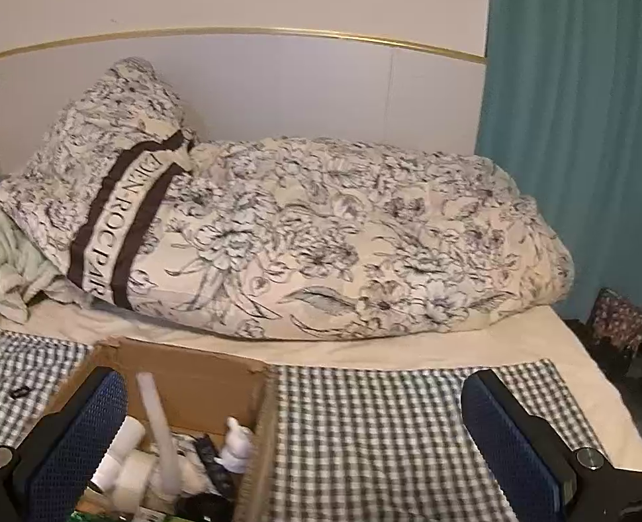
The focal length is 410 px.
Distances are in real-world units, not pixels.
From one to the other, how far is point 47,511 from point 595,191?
1.886 m

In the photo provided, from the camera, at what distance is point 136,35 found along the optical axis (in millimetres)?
1162

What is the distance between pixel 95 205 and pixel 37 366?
1.007ft

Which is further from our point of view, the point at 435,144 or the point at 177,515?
the point at 435,144

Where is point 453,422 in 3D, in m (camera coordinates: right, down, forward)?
(0.205, 0.246, 0.569)

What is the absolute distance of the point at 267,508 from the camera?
0.413 m

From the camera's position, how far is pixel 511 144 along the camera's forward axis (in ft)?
4.510

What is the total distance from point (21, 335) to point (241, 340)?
0.435 meters

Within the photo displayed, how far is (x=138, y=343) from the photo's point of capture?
17.97 inches

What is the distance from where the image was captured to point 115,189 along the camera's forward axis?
0.666 m

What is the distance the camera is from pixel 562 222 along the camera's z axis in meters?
1.502

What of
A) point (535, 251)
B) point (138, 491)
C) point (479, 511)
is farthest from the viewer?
point (535, 251)

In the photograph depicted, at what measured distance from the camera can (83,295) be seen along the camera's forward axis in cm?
72.4

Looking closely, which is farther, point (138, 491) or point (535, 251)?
point (535, 251)

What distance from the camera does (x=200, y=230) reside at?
2.254ft

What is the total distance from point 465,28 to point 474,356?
1076 mm

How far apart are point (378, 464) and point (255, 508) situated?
22.9 cm

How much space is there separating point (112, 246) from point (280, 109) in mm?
842

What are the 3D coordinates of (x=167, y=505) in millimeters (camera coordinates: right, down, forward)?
(-164, 269, 367)

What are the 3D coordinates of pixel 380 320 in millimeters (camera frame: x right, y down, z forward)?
(108, 106, 722)

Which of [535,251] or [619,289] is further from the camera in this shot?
[619,289]

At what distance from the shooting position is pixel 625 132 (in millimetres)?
1319

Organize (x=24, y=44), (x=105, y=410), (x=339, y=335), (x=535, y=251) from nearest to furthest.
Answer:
(x=105, y=410)
(x=339, y=335)
(x=535, y=251)
(x=24, y=44)
